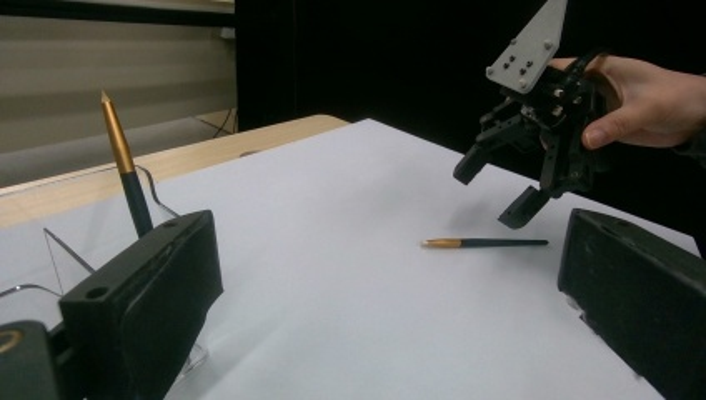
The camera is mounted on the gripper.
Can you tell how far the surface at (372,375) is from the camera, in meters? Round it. I'd estimate 0.22m.
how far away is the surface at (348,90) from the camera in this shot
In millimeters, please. Approximately 1406mm.
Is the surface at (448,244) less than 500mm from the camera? yes
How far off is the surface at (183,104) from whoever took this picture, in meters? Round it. That's 1.64m.
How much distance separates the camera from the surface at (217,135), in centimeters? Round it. 205cm.
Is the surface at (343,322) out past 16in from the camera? no
